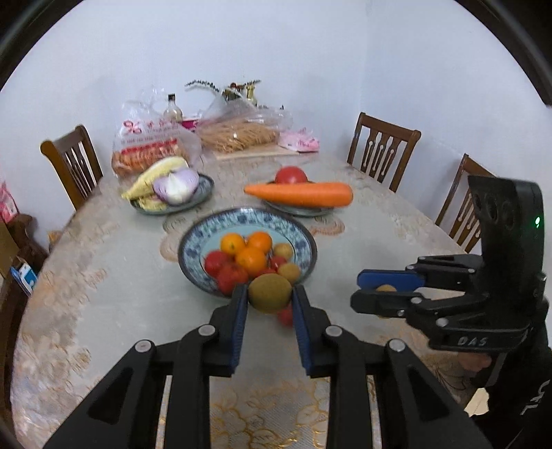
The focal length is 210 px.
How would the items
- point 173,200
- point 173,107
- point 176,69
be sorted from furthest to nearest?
1. point 176,69
2. point 173,107
3. point 173,200

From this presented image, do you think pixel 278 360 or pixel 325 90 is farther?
pixel 325 90

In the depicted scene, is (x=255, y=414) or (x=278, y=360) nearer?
(x=255, y=414)

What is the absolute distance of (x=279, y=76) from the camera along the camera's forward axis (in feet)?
3.23

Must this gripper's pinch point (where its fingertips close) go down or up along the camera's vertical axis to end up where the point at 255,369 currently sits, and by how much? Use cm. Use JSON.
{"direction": "down", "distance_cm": 8.3}

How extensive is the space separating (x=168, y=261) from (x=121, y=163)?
1.354 ft

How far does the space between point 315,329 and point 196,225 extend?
25.0 cm

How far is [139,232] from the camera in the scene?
301 mm

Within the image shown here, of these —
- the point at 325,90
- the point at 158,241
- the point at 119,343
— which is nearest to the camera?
the point at 119,343

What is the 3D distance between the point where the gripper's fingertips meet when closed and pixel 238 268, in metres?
0.08

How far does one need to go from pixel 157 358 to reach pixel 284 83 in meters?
1.36

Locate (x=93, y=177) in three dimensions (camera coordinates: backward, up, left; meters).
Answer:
(-0.743, 0.287, 0.848)

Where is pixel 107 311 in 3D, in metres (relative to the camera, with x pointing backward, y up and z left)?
(-0.183, -0.087, 0.187)

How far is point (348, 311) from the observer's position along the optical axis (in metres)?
0.21

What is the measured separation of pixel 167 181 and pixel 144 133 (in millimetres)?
305

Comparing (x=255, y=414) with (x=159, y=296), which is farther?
(x=159, y=296)

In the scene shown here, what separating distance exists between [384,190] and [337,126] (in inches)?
41.48

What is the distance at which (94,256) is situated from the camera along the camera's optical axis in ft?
0.81

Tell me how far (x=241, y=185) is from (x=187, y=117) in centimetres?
56.5

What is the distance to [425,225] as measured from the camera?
0.38 meters

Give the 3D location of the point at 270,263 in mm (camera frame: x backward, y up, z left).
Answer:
(-237, -30, -3)

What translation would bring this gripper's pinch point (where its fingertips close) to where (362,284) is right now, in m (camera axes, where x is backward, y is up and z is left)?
(-0.034, -0.007, -0.081)

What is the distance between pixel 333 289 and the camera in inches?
9.41

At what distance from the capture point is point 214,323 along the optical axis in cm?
8.6

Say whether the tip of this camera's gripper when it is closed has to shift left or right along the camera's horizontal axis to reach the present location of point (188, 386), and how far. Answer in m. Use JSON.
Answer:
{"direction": "left", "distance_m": 0.024}

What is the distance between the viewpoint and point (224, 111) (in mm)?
638

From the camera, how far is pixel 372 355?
0.07 meters
